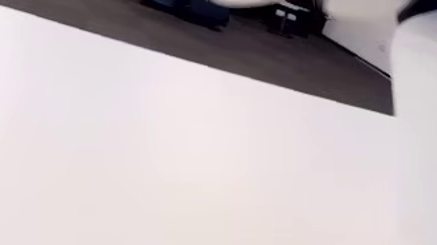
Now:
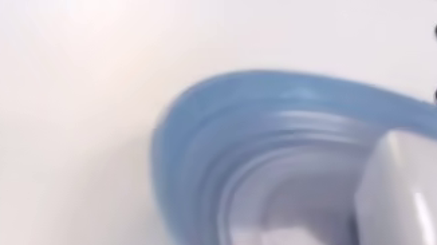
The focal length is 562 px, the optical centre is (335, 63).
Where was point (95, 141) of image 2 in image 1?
out of view
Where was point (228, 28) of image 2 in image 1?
[394, 226]
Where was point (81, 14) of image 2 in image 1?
[270, 214]
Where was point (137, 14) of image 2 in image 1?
[316, 211]
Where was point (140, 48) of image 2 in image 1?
out of view
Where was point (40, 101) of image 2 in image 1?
out of view
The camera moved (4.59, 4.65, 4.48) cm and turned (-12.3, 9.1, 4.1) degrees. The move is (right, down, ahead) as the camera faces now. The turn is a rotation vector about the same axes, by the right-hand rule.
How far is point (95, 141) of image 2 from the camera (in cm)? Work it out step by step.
Same point in image 1: out of view, so can't triangulate
Depth by eye ≈ 15.7 cm
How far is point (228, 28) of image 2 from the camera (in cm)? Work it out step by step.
Same point in image 1: (394, 226)
Lens distortion: too large to triangulate
Depth by eye ≈ 31.1 cm
